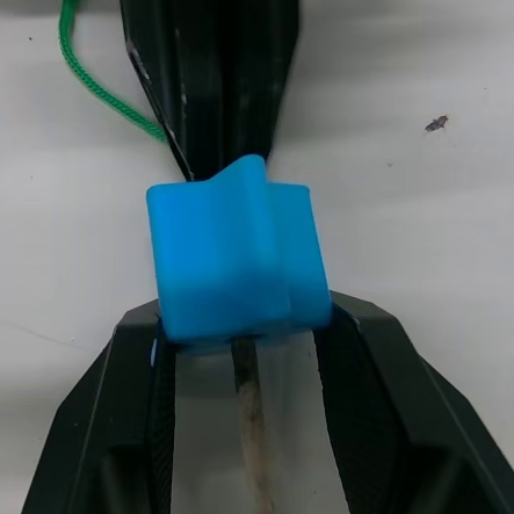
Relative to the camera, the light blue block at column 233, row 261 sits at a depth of 8 cm.
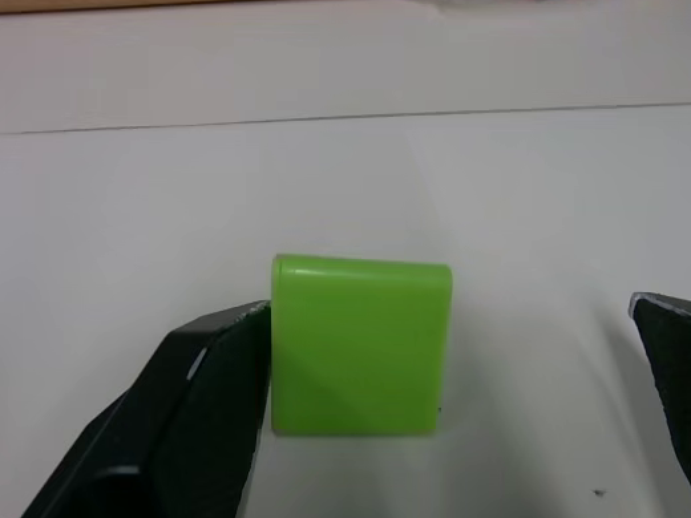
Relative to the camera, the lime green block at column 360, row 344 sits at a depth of 9 cm.
